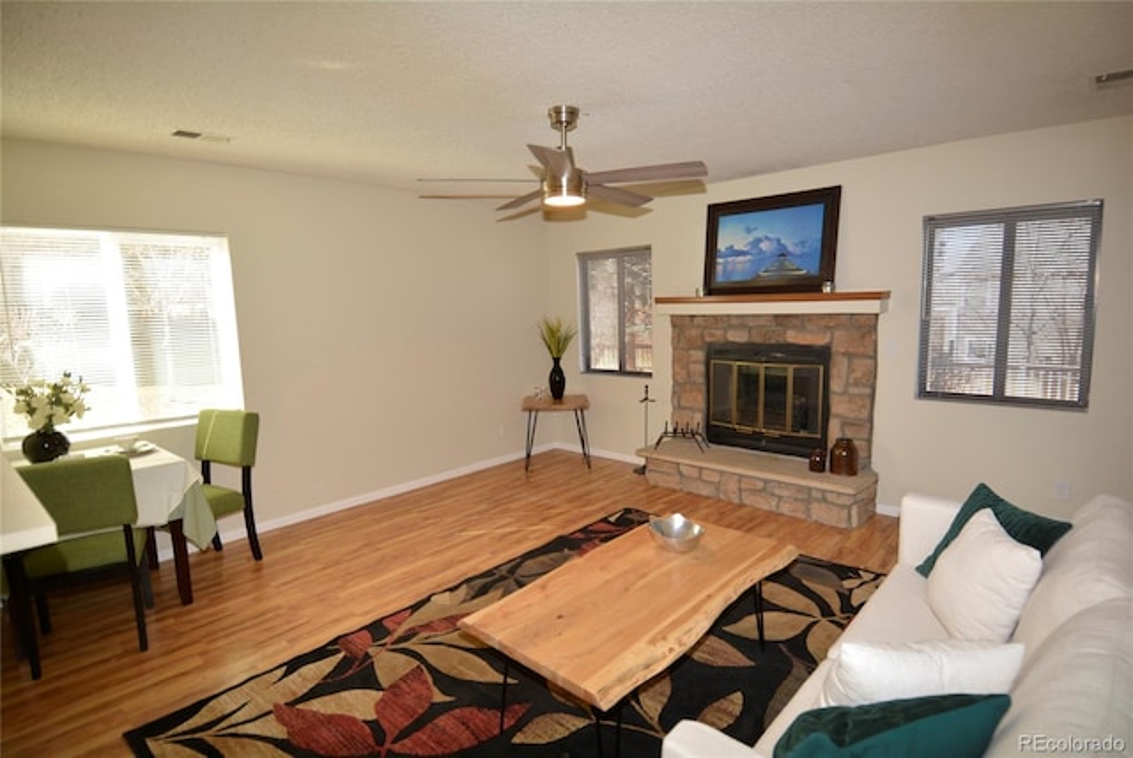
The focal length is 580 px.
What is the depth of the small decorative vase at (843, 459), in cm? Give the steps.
Edge pixels: (843, 437), (843, 475)
True span ≈ 27.8 cm
Span in pixels = 475 − 437 = 38 px
Depth = focal length × true span / span in pixels = 580 × 27.8 / 38 = 424.3 cm
